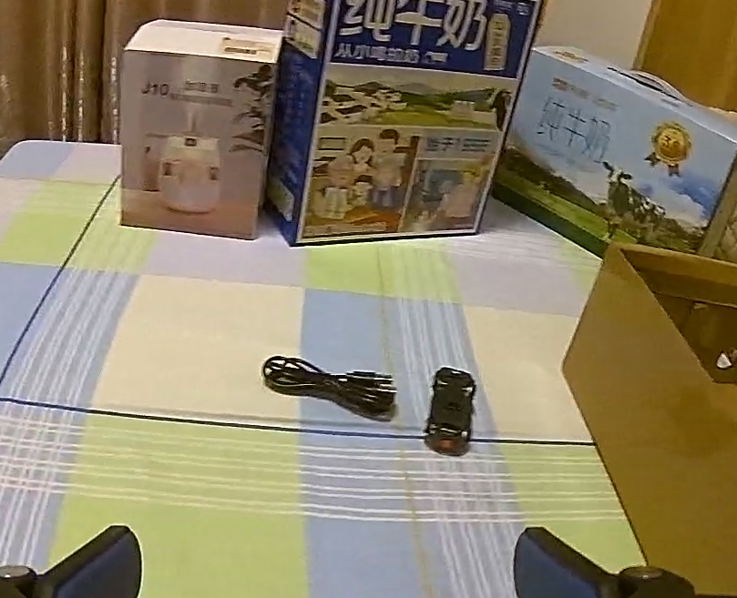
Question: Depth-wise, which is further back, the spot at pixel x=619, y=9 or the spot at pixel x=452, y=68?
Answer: The spot at pixel x=619, y=9.

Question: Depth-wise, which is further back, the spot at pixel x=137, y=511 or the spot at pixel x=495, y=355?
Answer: The spot at pixel x=495, y=355.

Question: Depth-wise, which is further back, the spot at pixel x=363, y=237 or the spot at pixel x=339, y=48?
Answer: The spot at pixel x=363, y=237.

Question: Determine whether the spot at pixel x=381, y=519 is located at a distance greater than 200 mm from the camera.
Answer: Yes.

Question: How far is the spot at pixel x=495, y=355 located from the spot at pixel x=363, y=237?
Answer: 191 mm.

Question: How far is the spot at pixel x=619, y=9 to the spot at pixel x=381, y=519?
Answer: 780 mm.

